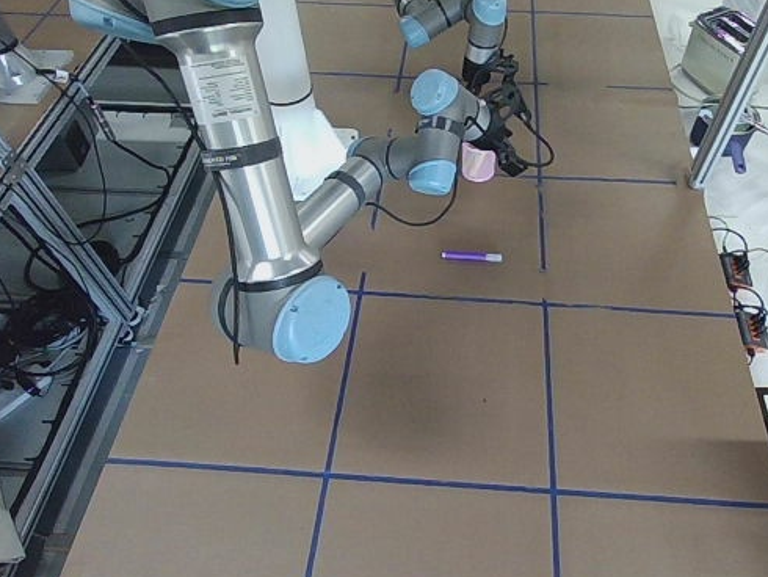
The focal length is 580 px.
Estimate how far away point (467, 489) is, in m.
1.011
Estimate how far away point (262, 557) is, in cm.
95.0
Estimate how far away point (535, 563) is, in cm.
94.0
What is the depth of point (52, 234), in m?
1.726
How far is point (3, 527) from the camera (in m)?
1.639
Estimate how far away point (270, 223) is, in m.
0.693
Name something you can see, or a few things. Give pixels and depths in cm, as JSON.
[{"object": "purple highlighter pen", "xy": [464, 256], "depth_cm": 130.7}, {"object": "blue saucepan with lid", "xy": [742, 135], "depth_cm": 164.0}, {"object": "white toaster", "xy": [718, 38], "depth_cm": 176.7}]
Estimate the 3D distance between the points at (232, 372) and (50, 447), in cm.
108.8
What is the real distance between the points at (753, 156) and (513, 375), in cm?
110.0
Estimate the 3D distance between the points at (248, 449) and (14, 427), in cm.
130.5
